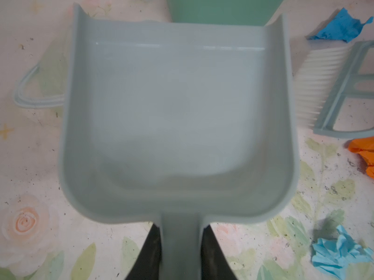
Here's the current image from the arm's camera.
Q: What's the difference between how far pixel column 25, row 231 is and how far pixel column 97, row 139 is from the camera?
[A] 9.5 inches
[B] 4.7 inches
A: [B]
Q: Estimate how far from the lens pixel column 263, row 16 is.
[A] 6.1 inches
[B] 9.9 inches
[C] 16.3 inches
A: [B]
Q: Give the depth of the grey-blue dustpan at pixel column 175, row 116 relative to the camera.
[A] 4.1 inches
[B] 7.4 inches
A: [A]
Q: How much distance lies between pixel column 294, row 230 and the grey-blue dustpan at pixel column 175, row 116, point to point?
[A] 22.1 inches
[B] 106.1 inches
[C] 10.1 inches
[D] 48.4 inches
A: [C]
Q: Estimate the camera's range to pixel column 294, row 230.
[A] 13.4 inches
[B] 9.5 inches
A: [B]
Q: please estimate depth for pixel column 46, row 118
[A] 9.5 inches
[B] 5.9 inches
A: [A]
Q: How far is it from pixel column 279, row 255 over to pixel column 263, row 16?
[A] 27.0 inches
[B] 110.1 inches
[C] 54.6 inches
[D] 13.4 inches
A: [D]
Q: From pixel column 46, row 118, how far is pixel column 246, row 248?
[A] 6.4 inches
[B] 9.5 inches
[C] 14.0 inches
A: [C]
